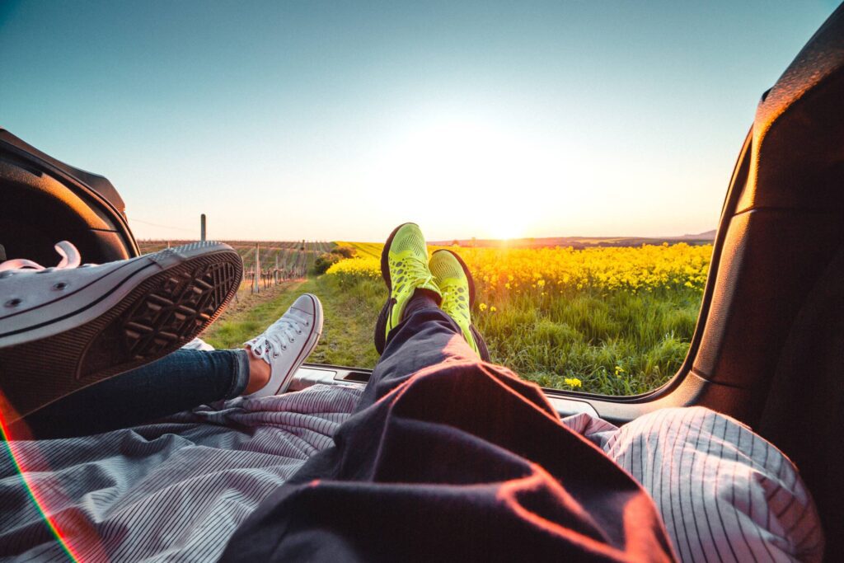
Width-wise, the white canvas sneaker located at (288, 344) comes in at 9.9 centimeters.
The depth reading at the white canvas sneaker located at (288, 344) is 77.5 centimeters.
